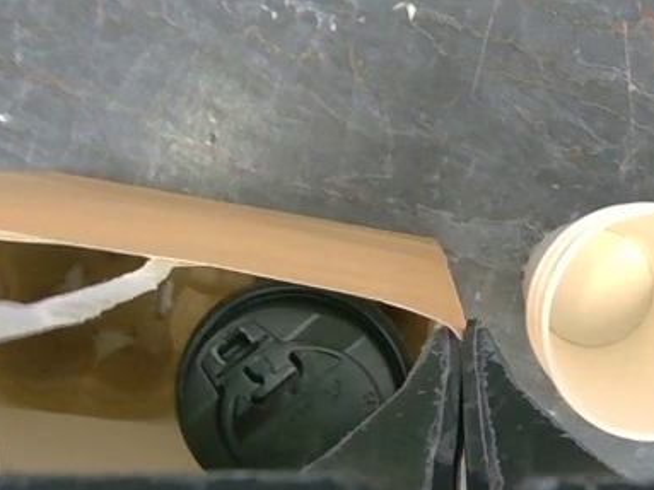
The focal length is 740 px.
Find the distance between the point at (572, 446) and the camera.
around 8.3 centimetres
Judging from the image, how far is the point at (572, 446) from the point at (301, 316)?
around 18.5 centimetres
Where along the depth axis is the point at (151, 173), counting from the camera?
around 42.1 centimetres
